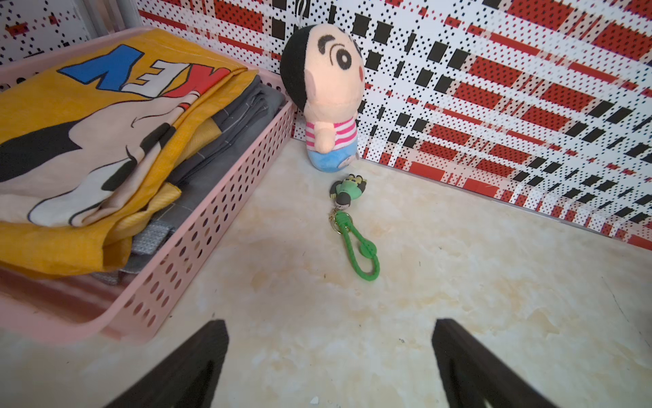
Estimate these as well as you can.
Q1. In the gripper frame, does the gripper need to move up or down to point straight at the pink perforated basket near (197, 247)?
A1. down

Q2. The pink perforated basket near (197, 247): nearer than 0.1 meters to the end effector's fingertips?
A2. no

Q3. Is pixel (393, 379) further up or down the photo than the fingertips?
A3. down

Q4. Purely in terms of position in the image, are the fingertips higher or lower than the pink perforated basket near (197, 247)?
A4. lower

